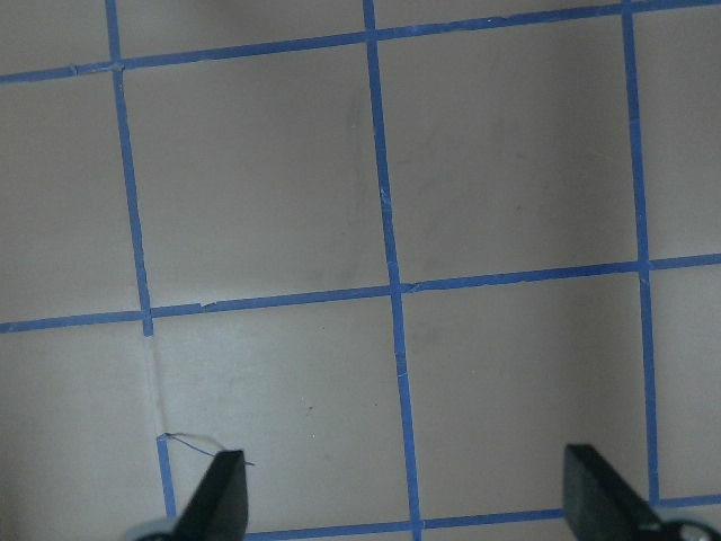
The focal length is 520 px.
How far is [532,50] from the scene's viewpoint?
48.6cm

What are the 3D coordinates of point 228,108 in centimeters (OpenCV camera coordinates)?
(-12.8, -15.4, 49.7)

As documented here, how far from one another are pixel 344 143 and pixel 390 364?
218 mm

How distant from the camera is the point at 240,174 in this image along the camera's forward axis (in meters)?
0.502

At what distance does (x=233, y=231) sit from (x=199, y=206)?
0.040 meters

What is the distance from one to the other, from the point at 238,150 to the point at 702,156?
1.437 feet

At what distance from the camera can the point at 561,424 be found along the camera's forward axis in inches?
20.26

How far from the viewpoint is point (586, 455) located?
13.5 cm

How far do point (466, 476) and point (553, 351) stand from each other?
15.1cm

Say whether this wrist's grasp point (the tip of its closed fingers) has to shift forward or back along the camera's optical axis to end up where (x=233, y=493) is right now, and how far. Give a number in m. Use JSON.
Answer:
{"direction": "back", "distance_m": 0.028}

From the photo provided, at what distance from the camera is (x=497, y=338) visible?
50.9 centimetres

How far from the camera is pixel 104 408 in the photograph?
1.720 feet

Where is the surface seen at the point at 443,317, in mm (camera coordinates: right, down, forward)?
(78, 45, 509)

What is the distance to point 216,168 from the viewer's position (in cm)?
50.2

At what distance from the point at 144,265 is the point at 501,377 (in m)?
0.365

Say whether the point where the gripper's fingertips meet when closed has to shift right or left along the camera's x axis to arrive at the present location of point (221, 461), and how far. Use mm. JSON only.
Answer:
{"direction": "left", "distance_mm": 49}

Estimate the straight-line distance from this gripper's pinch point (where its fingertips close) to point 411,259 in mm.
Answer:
353

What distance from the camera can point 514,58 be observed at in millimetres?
487

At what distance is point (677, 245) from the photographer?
19.59 inches

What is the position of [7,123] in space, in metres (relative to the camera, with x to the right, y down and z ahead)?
(-0.344, -0.142, 0.503)

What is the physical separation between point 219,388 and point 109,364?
0.111m

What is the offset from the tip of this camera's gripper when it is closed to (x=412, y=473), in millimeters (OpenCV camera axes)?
(38, 145, 362)
